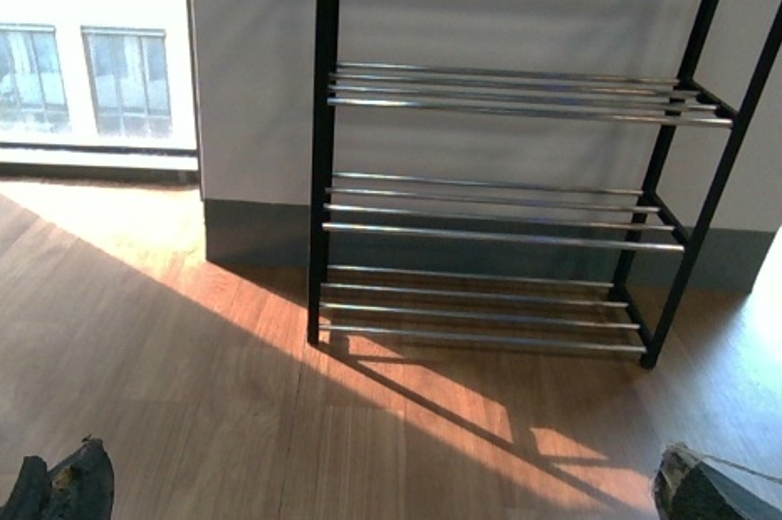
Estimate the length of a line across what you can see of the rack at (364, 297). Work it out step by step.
True span ≈ 51.8 cm
Edge pixels: (314, 128), (742, 139)
Span in the image = sqrt((742 - 314)^2 + (139 - 128)^2) = 428 px
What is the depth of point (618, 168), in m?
1.08
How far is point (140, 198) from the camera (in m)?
1.42
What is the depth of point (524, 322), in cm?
101.8
